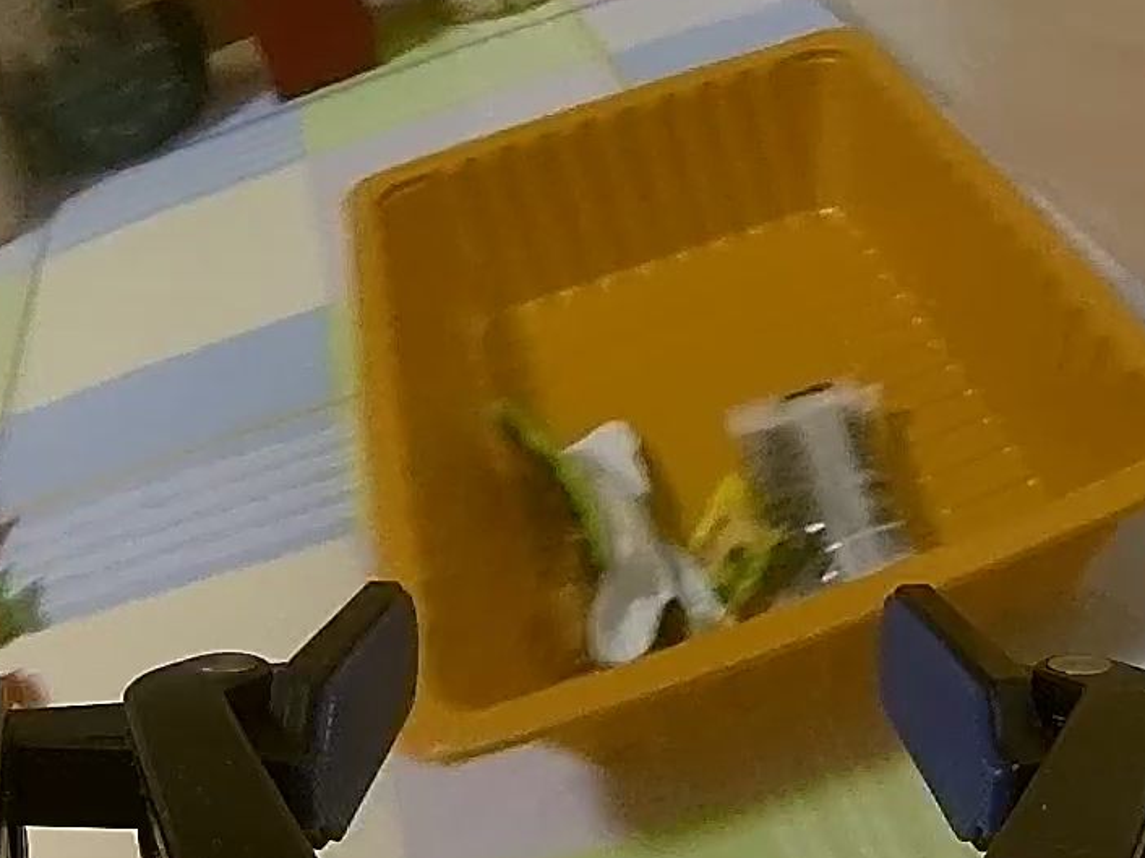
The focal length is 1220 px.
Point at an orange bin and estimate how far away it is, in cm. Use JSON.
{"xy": [691, 245], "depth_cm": 49.6}
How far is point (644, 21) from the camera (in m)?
0.68
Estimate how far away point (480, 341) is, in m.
0.48
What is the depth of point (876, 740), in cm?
30.9
